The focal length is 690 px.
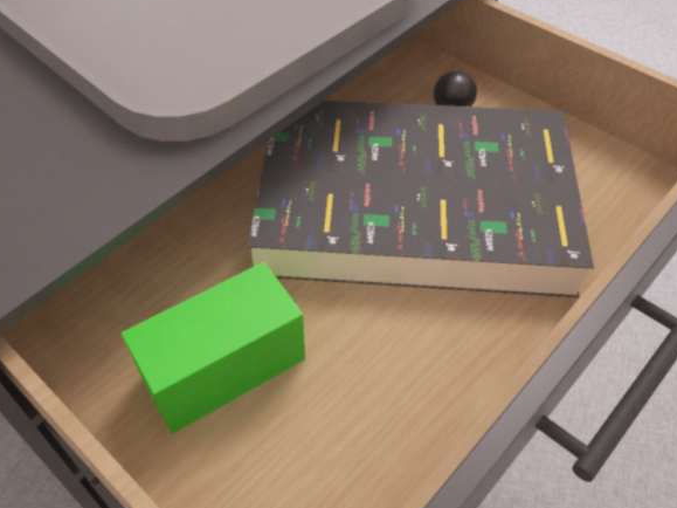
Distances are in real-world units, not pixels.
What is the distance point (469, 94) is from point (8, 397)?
383 mm

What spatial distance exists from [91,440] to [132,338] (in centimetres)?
6.3

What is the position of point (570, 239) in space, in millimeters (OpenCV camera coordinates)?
(144, -9, 437)

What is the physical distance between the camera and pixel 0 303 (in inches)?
13.28

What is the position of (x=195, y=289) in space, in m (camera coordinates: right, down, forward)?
(-0.094, 0.023, 0.448)

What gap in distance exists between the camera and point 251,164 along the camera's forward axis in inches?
20.51

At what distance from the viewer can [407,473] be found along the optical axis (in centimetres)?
37.5

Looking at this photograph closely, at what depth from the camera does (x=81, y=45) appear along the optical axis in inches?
18.36

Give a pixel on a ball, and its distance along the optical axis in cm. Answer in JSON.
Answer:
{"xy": [455, 89], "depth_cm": 53.0}

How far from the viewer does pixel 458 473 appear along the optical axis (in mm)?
299

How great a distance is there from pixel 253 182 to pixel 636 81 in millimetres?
285

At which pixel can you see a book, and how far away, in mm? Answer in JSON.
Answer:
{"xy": [423, 199], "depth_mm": 457}

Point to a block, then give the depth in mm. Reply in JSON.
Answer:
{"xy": [218, 345], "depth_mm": 364}

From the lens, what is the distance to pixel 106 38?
471 mm

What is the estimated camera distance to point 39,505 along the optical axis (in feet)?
2.361

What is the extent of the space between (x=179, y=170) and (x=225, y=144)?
3.3 centimetres

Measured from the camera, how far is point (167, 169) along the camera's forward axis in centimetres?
39.7
